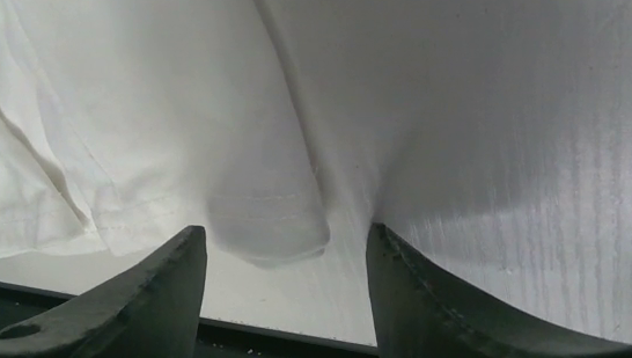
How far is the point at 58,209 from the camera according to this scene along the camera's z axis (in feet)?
0.677

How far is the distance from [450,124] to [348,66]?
2.9 centimetres

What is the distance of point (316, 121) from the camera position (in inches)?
5.48

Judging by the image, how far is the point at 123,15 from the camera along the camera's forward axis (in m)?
0.137

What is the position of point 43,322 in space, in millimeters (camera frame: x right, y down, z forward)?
(-42, 22, 75)

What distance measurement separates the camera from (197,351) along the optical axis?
10.19 inches

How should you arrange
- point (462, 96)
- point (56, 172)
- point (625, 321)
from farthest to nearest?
point (56, 172)
point (625, 321)
point (462, 96)

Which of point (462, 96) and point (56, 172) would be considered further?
point (56, 172)

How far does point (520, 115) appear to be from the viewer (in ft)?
0.389

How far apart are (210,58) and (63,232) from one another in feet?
0.416

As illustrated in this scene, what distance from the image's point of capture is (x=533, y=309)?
15.6 centimetres

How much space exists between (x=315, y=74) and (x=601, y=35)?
0.063m

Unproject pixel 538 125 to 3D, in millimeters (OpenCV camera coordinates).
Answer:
(51, -13, 119)

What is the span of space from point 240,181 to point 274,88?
40mm

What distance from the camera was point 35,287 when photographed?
0.941 feet

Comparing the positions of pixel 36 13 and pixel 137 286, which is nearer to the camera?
pixel 137 286

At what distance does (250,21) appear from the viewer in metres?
0.125

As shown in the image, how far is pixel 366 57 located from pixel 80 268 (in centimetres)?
20.0

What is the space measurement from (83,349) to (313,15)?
3.46 inches

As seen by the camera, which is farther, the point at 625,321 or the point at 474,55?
the point at 625,321

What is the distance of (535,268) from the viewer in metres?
0.146

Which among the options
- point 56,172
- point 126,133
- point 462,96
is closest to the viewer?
point 462,96

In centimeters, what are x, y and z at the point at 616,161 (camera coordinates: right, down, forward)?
(6.9, -0.4, 11.8)
